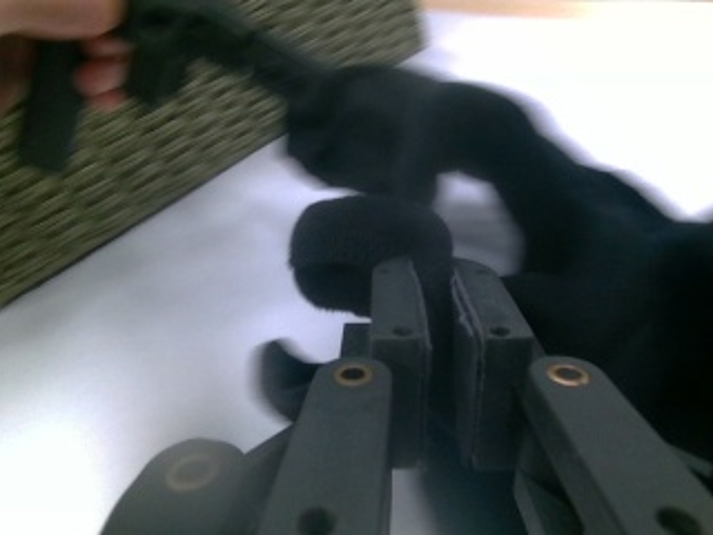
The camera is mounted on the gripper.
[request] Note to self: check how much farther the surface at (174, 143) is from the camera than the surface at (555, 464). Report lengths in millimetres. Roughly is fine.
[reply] 264 mm.
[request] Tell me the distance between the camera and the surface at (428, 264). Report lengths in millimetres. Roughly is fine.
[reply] 109 mm.
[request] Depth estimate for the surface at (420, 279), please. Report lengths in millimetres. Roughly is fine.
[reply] 107 mm.
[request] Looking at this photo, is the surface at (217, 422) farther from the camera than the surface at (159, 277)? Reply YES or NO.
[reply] NO.
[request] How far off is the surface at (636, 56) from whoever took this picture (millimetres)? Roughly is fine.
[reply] 302 mm.
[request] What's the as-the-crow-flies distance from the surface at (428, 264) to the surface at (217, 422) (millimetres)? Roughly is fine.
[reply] 129 mm.
